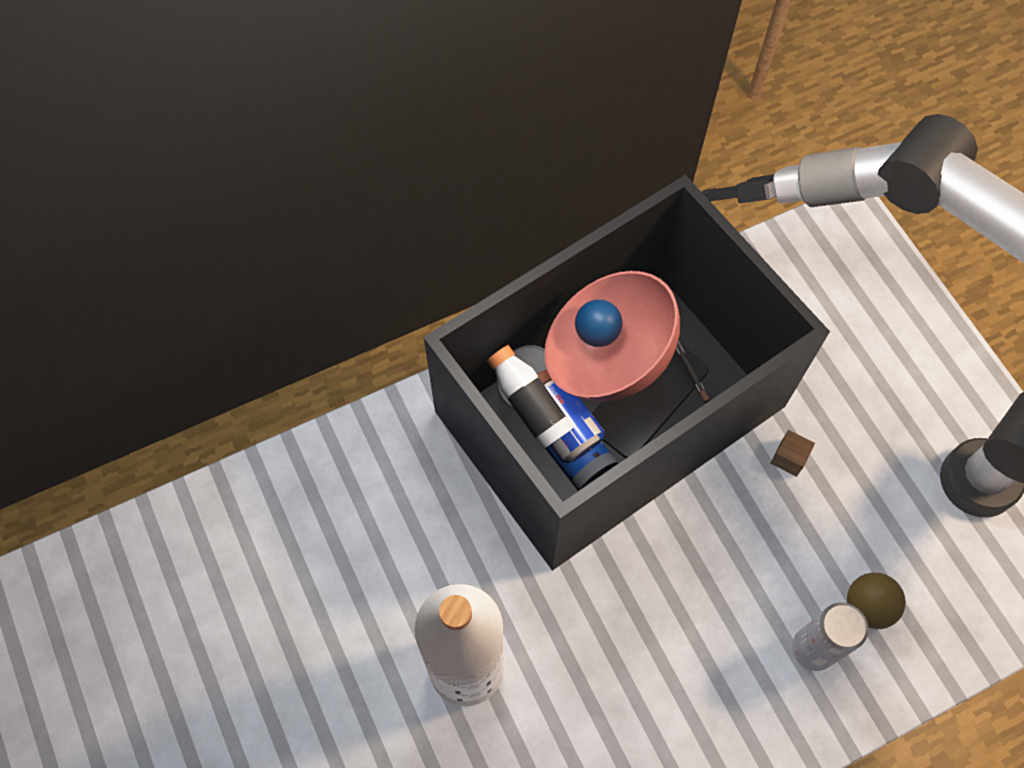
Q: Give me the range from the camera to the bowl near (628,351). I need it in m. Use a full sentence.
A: The bowl near (628,351) has a depth from the camera of 1.31 m.
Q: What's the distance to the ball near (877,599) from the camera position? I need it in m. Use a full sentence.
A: The ball near (877,599) sits 1.28 m from the camera.
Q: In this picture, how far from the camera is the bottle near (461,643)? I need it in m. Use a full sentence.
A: The bottle near (461,643) is at a depth of 1.05 m.
